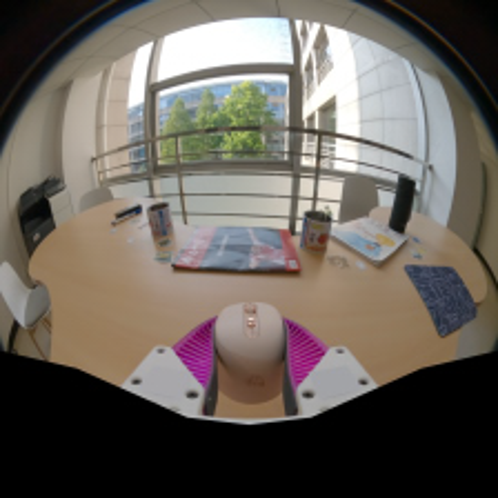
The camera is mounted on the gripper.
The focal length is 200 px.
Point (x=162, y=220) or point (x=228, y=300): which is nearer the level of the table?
point (x=228, y=300)
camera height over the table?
about 25.5 cm
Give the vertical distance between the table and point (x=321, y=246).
about 1.7 cm
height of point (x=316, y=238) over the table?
about 3.6 cm
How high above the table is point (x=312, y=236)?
about 3.9 cm
